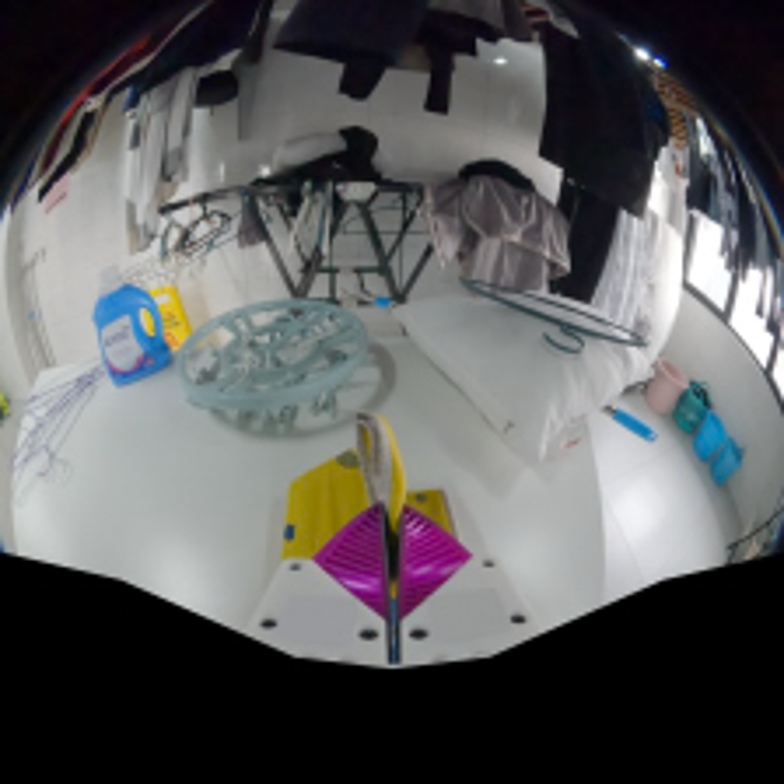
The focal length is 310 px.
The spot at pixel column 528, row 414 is 8.6cm above the table.
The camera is 30.4cm above the table.
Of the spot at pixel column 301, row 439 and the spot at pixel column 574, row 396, the spot at pixel column 301, row 439 is lower.
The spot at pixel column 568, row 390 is 11.2cm above the table.
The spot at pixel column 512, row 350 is 12.2cm above the table.
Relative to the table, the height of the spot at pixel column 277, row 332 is 5.2cm.
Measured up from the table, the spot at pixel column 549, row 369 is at 12.5cm.
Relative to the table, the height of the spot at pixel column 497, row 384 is 9.1cm.
